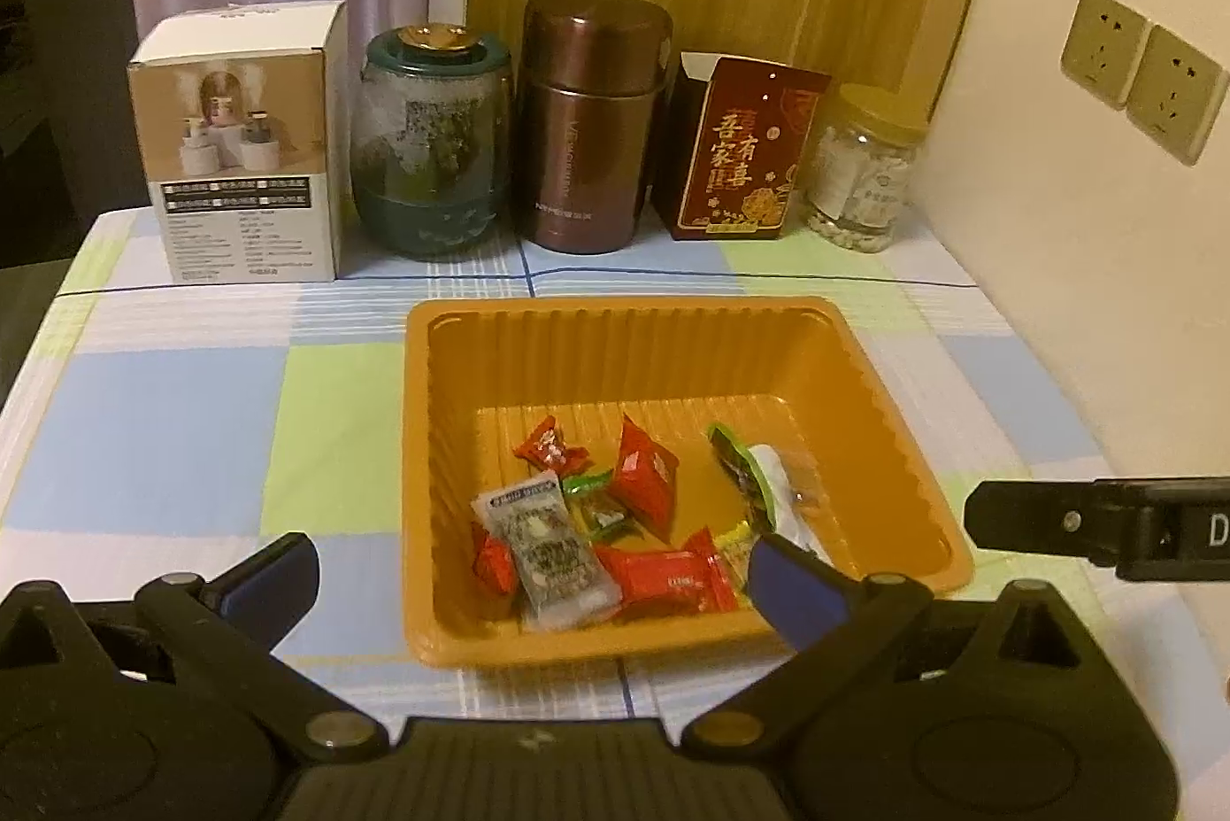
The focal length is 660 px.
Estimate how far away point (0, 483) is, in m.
0.31
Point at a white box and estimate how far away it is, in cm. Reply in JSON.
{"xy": [240, 104], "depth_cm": 36.1}
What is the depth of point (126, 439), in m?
0.35
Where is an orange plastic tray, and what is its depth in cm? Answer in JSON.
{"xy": [775, 367], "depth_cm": 41.7}
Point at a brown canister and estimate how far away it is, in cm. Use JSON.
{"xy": [594, 48], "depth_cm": 41.4}
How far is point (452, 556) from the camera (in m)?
0.30
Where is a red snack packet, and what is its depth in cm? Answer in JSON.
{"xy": [544, 447], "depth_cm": 36.6}
